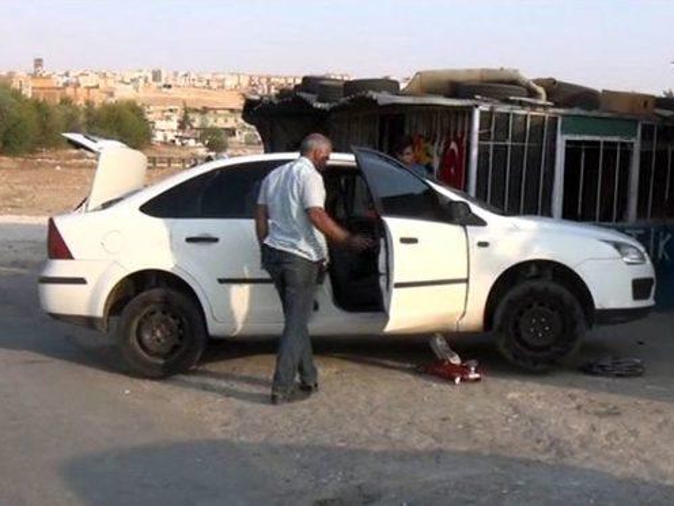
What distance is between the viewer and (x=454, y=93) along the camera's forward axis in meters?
11.9

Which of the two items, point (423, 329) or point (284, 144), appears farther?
point (284, 144)

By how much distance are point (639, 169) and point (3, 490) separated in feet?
29.0

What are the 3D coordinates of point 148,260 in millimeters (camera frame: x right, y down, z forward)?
(-1438, 57, 8279)

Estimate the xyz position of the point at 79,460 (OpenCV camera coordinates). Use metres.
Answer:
(-1.47, 1.18, 6.19)

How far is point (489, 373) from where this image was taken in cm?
851

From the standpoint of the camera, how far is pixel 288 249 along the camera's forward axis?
7.46 m

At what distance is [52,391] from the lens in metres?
7.98

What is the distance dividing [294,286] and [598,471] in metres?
2.53

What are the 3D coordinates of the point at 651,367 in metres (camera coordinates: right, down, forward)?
(2.57, 0.94, 8.81)

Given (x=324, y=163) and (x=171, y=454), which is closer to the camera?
(x=171, y=454)

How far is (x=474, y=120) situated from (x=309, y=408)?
4868 mm

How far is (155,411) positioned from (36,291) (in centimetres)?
675

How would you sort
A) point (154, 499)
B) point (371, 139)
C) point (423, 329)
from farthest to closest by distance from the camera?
point (371, 139), point (423, 329), point (154, 499)

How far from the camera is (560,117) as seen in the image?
11877mm

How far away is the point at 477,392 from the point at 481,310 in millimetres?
774

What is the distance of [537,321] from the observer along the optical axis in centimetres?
839

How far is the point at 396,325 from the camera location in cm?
805

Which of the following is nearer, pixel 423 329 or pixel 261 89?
pixel 423 329

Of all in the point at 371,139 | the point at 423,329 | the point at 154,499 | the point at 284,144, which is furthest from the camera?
the point at 284,144

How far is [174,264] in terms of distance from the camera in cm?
828

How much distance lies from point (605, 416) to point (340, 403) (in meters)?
1.79

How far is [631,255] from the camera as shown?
8581 millimetres
